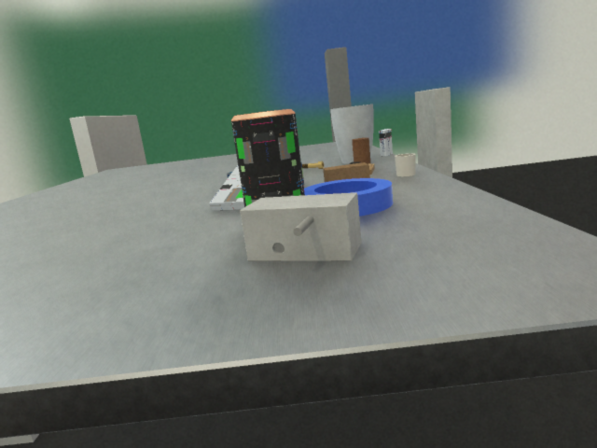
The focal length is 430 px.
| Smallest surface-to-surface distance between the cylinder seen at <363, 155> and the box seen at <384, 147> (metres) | 0.10 m |
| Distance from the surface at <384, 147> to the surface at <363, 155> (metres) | 0.13 m |
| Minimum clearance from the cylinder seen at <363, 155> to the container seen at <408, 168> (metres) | 0.14 m |
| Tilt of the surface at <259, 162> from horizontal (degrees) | 90 degrees |
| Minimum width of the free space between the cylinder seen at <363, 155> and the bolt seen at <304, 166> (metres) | 0.06 m |
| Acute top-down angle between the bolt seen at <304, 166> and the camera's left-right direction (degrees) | 20 degrees |
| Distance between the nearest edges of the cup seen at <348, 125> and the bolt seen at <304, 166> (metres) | 0.05 m |
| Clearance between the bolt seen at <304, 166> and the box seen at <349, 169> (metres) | 0.18 m |
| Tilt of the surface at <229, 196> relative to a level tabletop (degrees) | 21 degrees |
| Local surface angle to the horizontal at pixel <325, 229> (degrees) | 90 degrees |
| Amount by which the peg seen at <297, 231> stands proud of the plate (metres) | 0.03 m |
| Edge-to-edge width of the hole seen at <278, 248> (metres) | 0.01 m |
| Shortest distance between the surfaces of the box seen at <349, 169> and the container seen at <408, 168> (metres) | 0.05 m |
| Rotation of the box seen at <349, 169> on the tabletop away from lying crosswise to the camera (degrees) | 5 degrees |
